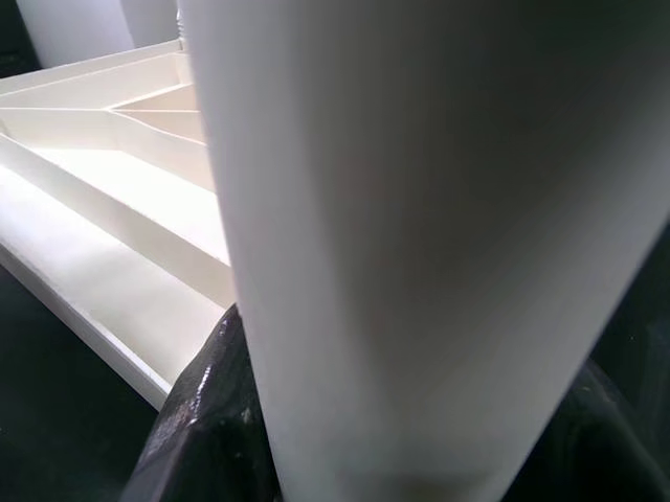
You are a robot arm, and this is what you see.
Q1. how far away is the spot at pixel x=242, y=38 from the camera in this shot
No need to be exact.
A1. 49mm

Q2. What's the camera depth reading for the spot at pixel x=424, y=275? No need to be exact.
A2. 51mm

Q3. What is the depth value of the spot at pixel x=341, y=229? No need to be exact.
A3. 52mm

Q4. The spot at pixel x=350, y=474 is how far from the camera? No need to be exact.
A4. 58mm

Q5. Tell me the distance from the camera to the spot at pixel x=408, y=182. No need to be exact.
A5. 47mm

Q6. camera to the spot at pixel x=359, y=481 distance pls
No need to be exact.
A6. 58mm

